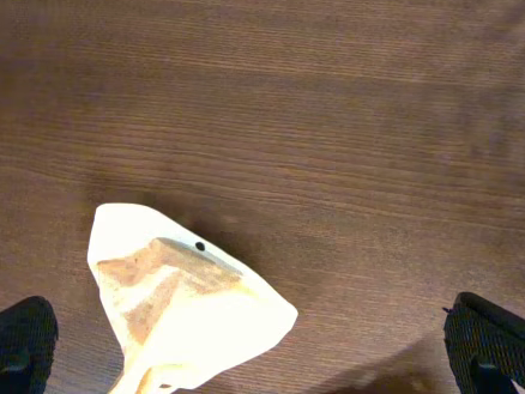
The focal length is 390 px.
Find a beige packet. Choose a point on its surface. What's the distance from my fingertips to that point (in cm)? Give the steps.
Where the fingertips would meet: pixel (256, 317), depth ≈ 9.5 cm
Beige packet: pixel (199, 315), depth ≈ 23.7 cm
Ahead = object depth − fingertip depth = 23.7 − 9.5 = 14.2 cm
Right of the fingertips ≈ -3.6 cm
Down from the fingertips ≈ 4.9 cm
Straight-line distance = √(ahead² + right² + down²) = √(14.2² + (-3.6)² + 4.9²) = 15.4 cm
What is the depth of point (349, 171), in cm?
28.9
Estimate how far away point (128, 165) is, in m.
0.312
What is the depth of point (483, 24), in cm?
29.9
